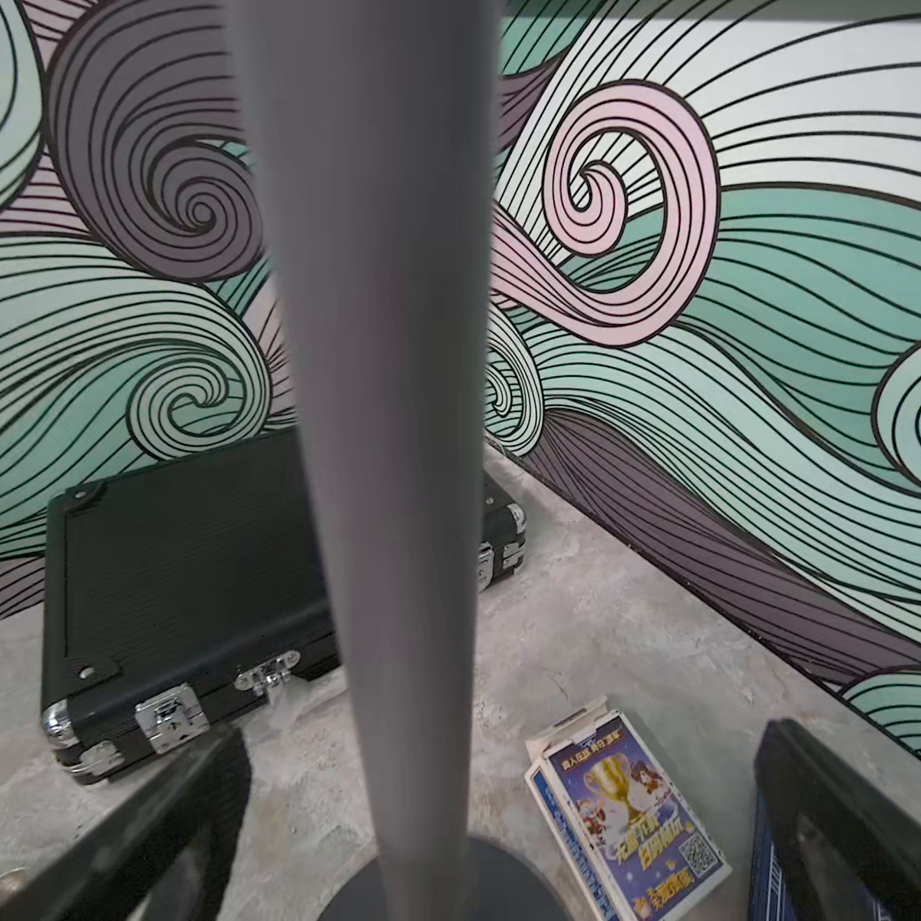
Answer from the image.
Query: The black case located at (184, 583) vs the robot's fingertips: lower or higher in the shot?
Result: higher
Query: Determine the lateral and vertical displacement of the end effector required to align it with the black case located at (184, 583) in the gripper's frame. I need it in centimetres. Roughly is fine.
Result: left 20, then down 13
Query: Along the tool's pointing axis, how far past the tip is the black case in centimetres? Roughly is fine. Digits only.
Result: 20
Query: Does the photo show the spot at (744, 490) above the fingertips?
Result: yes
